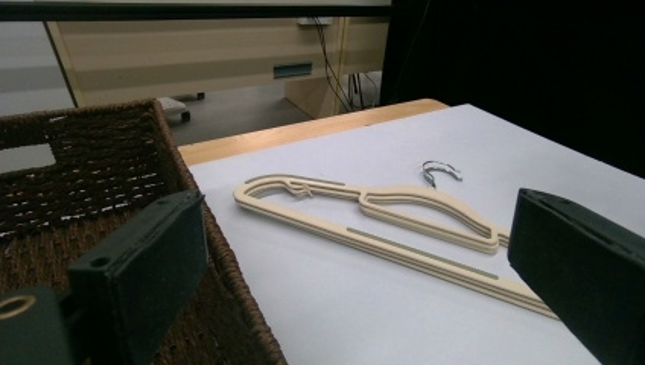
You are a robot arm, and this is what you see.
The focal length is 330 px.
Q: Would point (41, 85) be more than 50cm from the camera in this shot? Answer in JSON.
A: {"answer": true}
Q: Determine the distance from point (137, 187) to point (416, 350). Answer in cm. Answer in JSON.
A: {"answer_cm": 31.3}
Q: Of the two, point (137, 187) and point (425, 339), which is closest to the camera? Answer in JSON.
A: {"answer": "point (425, 339)"}
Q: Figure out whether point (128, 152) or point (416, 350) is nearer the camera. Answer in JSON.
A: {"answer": "point (416, 350)"}
